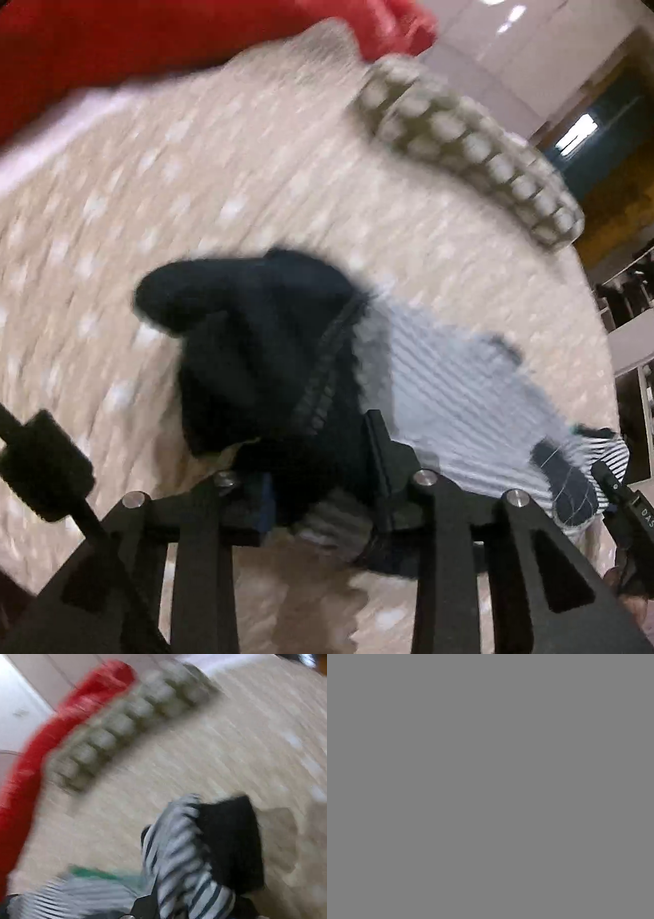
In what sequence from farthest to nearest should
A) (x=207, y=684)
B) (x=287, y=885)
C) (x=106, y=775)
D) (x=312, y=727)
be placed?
(x=106, y=775)
(x=207, y=684)
(x=312, y=727)
(x=287, y=885)

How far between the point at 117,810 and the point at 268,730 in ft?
0.78

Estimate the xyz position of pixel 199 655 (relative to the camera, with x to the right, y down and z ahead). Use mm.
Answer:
(157, -686, 943)

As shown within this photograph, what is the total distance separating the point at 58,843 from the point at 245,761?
38.5cm

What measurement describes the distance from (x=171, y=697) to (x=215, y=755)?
0.590 feet

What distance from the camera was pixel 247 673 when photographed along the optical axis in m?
0.41

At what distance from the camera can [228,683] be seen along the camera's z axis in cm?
43.0

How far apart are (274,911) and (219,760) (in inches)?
7.07

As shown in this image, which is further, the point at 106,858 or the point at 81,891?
the point at 106,858

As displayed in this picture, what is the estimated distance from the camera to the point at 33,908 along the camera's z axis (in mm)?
241

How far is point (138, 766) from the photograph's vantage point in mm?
381

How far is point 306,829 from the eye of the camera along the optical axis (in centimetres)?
12.8

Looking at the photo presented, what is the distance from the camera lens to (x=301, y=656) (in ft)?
5.71

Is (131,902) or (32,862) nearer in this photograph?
(131,902)

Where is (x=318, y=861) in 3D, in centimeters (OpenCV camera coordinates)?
(10.3, 4.7, 10.8)

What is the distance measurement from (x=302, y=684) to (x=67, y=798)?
605 millimetres

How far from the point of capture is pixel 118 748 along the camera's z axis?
44.2 cm

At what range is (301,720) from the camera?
197 mm

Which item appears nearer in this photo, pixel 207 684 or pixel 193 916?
pixel 193 916

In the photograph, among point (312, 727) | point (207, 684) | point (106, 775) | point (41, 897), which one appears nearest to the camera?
point (312, 727)

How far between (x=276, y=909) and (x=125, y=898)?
123 mm

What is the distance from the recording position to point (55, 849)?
0.39 meters

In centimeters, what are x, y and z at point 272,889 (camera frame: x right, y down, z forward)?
(7.2, 6.7, 11.7)
